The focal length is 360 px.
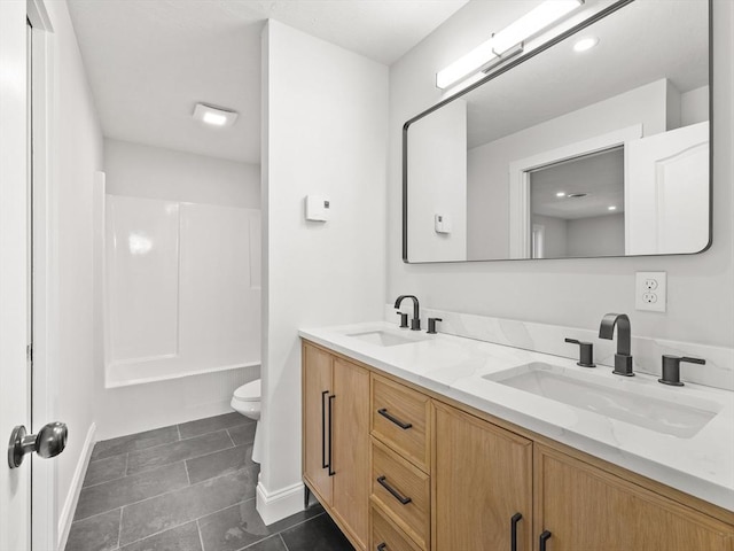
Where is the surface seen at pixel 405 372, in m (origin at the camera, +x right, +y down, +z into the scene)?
(0.12, 0.30, 1.11)

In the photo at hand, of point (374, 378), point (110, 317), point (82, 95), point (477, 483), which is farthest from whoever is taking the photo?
point (110, 317)

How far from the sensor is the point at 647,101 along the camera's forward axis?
1.09 m

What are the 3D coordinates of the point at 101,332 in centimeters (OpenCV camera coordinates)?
(-202, 43, 275)

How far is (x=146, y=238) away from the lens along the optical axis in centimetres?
307

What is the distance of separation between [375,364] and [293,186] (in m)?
1.01

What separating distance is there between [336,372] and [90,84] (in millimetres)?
2427

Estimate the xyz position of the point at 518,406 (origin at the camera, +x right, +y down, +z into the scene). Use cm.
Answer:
(33, 29, 80)

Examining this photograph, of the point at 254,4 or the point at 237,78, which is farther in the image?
the point at 237,78

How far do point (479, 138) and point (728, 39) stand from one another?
0.80 m

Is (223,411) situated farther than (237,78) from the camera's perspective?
Yes

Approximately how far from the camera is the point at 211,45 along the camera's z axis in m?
1.92

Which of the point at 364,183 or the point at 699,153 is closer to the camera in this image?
the point at 699,153

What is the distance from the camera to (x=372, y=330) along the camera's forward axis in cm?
190

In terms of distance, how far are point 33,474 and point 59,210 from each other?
951mm

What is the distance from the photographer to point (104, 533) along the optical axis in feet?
5.41

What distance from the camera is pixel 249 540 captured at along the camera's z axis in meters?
1.60

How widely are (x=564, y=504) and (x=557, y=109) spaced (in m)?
1.27

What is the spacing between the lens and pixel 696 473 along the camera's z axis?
0.55m

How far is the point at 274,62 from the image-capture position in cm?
175

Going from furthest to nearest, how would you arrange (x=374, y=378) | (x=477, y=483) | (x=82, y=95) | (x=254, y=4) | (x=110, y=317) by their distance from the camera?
(x=110, y=317) > (x=82, y=95) > (x=254, y=4) > (x=374, y=378) > (x=477, y=483)

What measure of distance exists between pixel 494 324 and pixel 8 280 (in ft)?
4.80

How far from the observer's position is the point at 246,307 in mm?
3455
